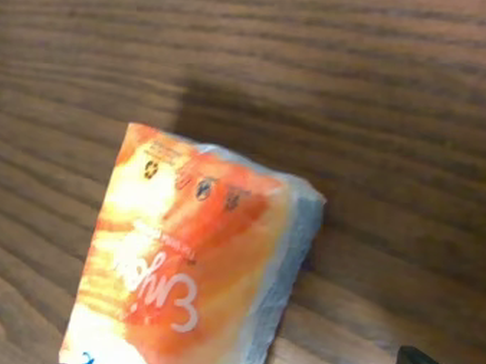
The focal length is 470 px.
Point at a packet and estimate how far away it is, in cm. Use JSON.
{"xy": [210, 220], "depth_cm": 10.4}
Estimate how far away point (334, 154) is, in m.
0.121
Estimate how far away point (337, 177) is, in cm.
12.1
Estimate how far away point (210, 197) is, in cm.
10.4
